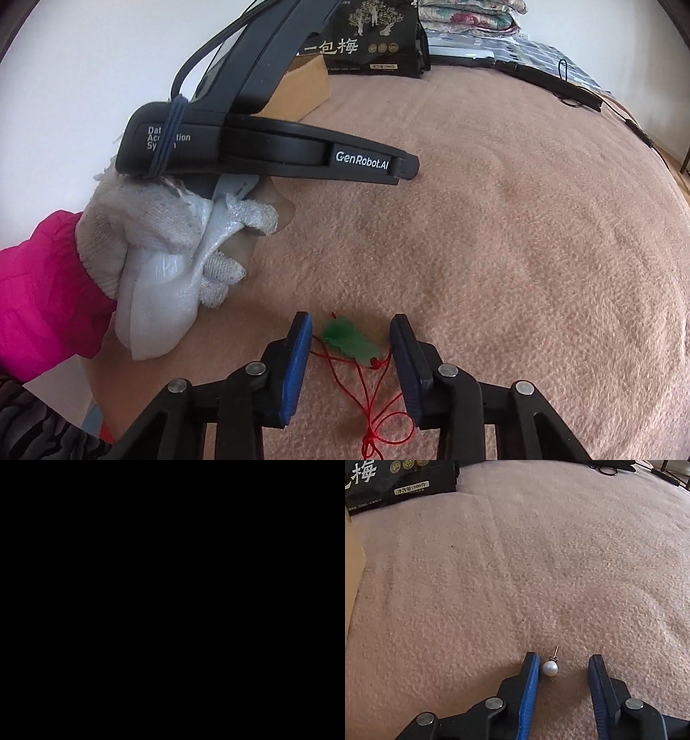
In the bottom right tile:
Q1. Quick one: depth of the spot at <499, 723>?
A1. roughly 7.2 centimeters

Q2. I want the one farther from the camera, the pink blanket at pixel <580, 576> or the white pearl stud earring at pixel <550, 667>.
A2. the pink blanket

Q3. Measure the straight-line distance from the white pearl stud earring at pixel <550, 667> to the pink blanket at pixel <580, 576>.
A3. roughly 7.8 centimeters

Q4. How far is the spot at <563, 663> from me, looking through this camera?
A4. roughly 12.2 centimeters

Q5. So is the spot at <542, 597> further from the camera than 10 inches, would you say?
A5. nope

